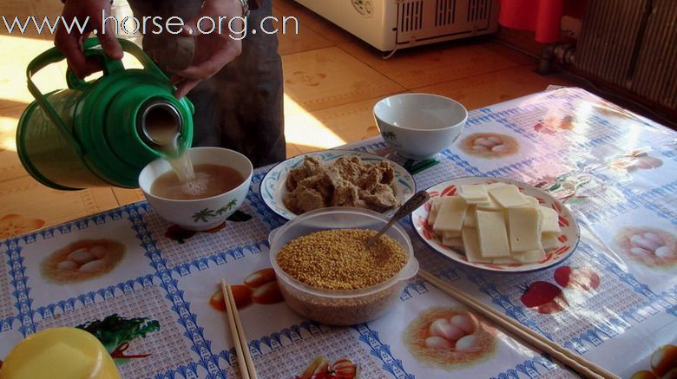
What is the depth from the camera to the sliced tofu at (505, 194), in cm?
75.7
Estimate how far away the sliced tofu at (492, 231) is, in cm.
72.1
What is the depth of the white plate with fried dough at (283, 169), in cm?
83.9
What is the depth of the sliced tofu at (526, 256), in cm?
71.7
